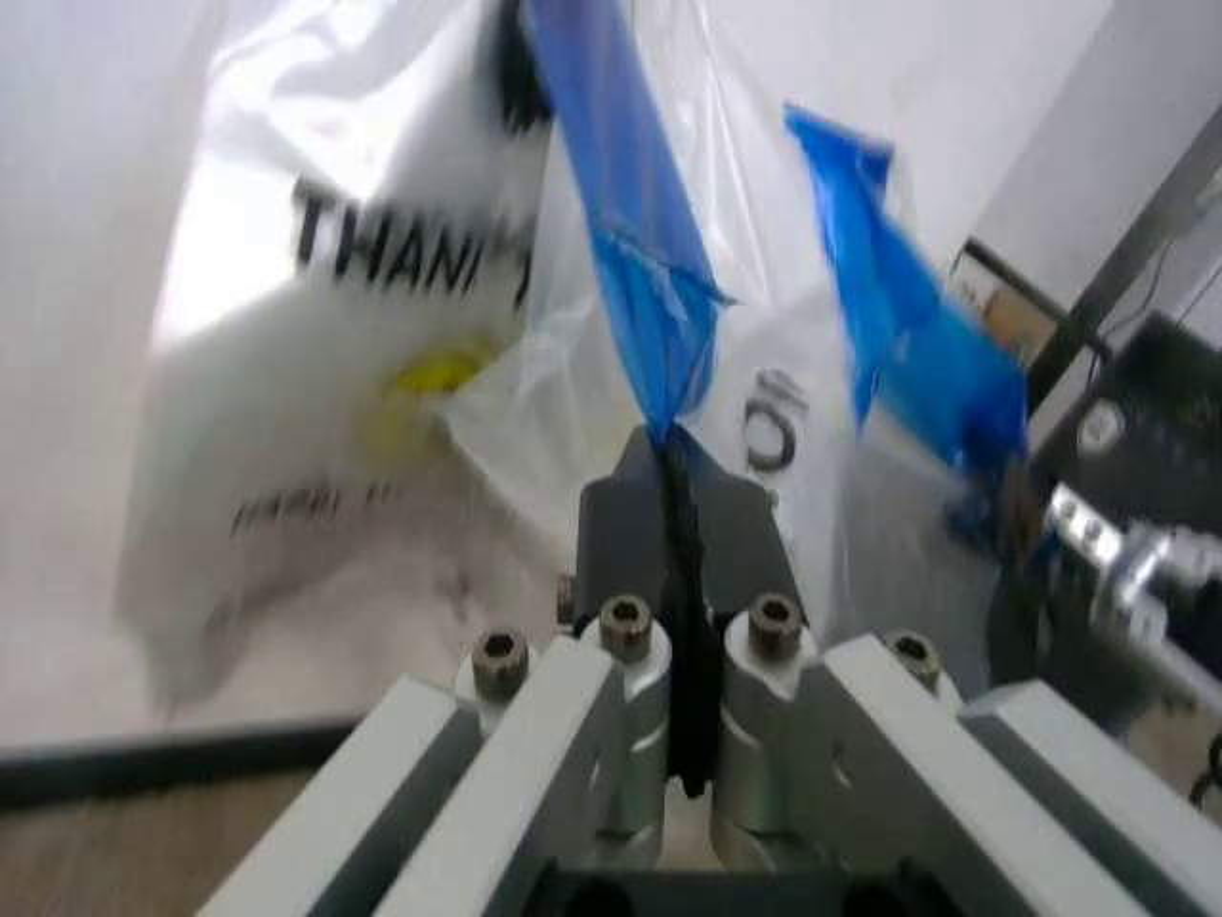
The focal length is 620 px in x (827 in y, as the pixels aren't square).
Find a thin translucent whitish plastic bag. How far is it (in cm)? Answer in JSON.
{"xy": [350, 268], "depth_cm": 30.1}
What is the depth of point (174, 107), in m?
0.300
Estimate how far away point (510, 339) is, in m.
0.420
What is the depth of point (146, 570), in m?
0.311
